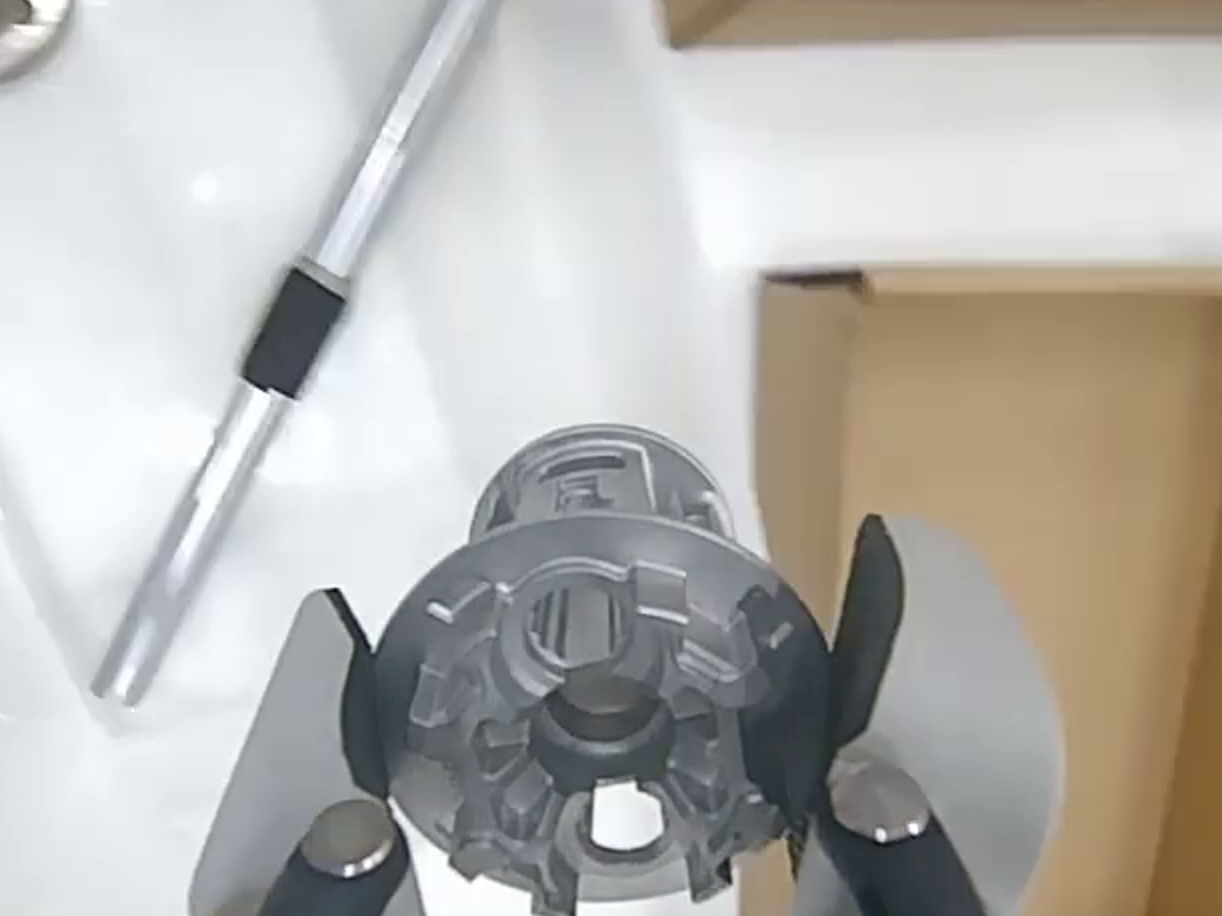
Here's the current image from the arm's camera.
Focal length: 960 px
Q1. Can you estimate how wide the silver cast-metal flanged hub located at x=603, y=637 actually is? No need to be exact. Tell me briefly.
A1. Maybe 49 millimeters.

